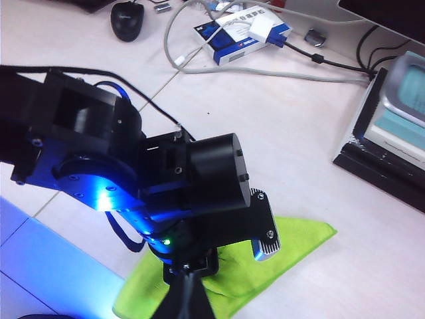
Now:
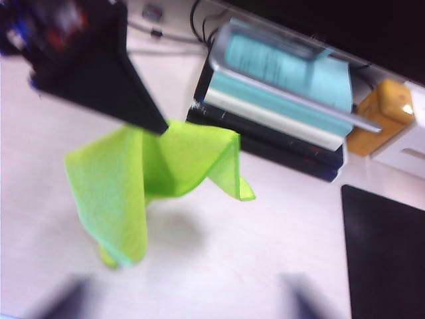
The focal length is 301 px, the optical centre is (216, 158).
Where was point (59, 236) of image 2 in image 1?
hidden
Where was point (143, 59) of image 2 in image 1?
[298, 84]
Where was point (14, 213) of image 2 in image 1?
hidden
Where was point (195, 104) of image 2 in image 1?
[353, 141]
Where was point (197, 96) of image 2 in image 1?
[356, 132]
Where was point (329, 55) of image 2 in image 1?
out of view
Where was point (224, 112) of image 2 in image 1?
[386, 152]
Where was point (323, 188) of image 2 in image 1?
out of view
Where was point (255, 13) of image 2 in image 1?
out of view
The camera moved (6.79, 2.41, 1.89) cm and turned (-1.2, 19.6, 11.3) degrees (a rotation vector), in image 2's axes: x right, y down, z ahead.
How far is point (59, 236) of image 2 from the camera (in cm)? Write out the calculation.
Match in image 1: hidden, so can't triangulate
Depth: about 37.5 cm
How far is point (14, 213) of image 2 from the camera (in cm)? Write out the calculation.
Match in image 1: hidden, so can't triangulate
Depth: about 37.4 cm
